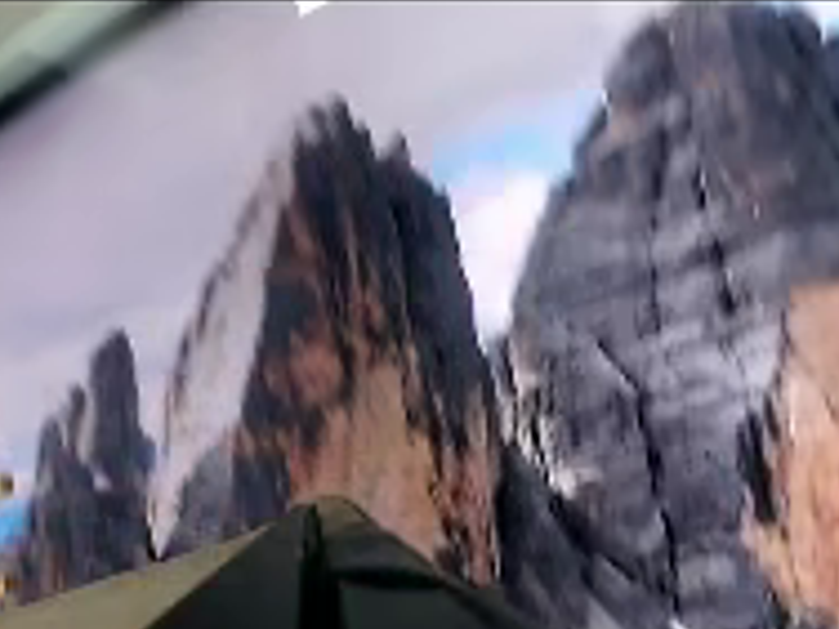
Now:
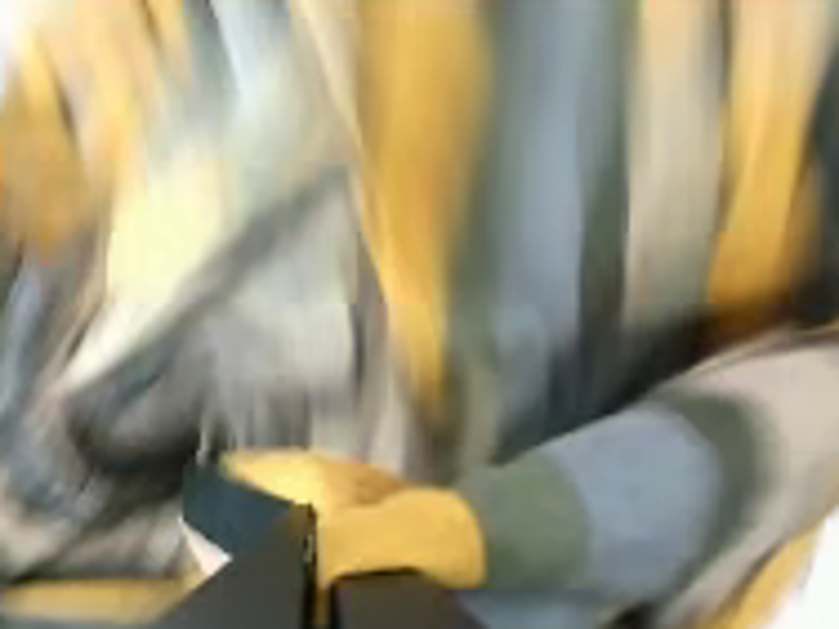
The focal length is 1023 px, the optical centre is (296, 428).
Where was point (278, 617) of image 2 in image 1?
on the gripper
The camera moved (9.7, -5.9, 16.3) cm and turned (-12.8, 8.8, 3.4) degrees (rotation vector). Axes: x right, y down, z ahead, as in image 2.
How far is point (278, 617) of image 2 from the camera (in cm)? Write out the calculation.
In image 1: it moves with the camera, so can't triangulate
Depth ≈ 12.2 cm
